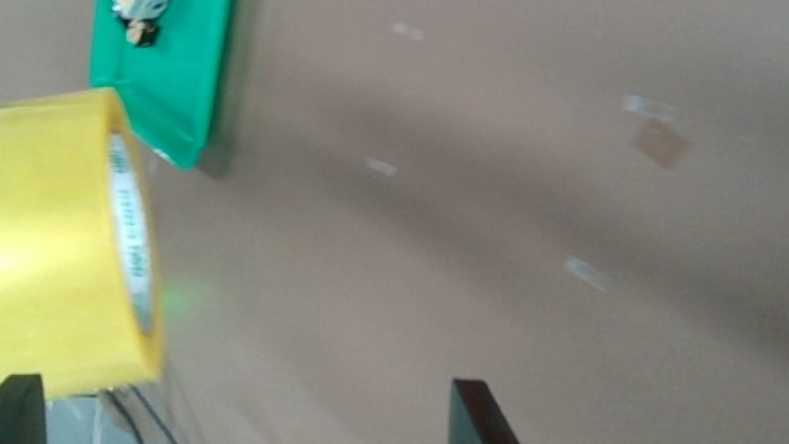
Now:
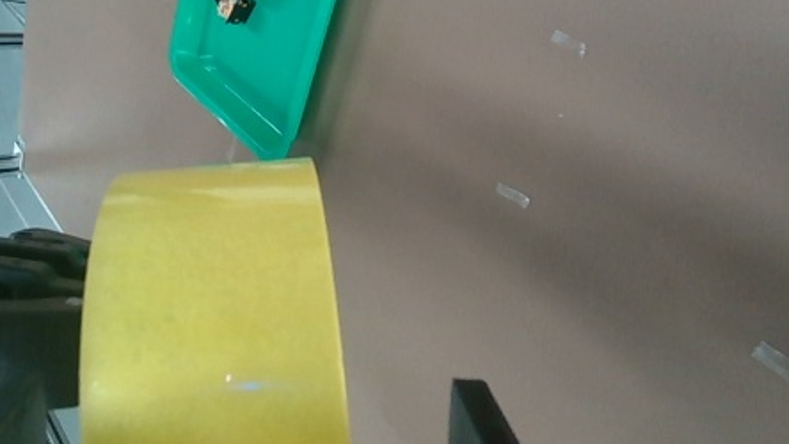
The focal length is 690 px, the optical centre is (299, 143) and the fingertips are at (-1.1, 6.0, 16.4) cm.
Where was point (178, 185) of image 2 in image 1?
[12, 109]
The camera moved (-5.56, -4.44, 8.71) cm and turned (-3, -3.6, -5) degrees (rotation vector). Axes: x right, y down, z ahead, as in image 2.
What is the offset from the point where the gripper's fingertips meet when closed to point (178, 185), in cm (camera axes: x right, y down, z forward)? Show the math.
Match in image 1: (12, 109)
Lens distortion: small
Without the rotation = (12, 109) rotated by (3, 3.6, 5) degrees = (66, 51)
Disparity in y = 51 - 185 = -134 px
Pixels from centre = 51 - 143 = -92 px
Depth = (focal length * move down - pixels from centre * move ahead) / disparity = (690 * (-4.44) - (-92) * 8.71) / (-134) = (-3063.6 - (-801.32)) / (-134) = -2262.28 / (-134) = 16.9 cm
Right of the camera = (x - centre x) * depth / focal length = (178 - 299) * 16.9 / 690 = -3.0 cm
Down from the camera = (y - centre y) * depth / focal length = (185 - 143) * 16.9 / 690 = 1.0 cm
Offset = (right, down, depth) - fingertips = (-3.0, 1.0, 16.9) - (-1.1, 6.0, 16.4) = (-1.9, -5.0, 0.5) cm
Would closing now pinch that exact spot? no
